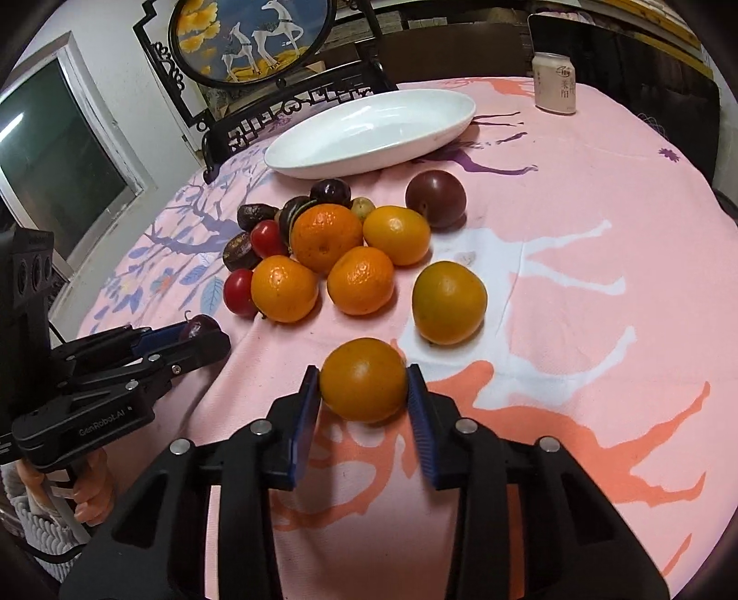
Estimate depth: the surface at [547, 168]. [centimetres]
19 cm
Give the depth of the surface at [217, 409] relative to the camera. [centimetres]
15 cm
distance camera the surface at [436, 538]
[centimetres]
8 cm
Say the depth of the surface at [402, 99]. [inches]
13 in
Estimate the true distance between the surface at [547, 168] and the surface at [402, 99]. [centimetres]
26 cm
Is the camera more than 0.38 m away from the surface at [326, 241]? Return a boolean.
False
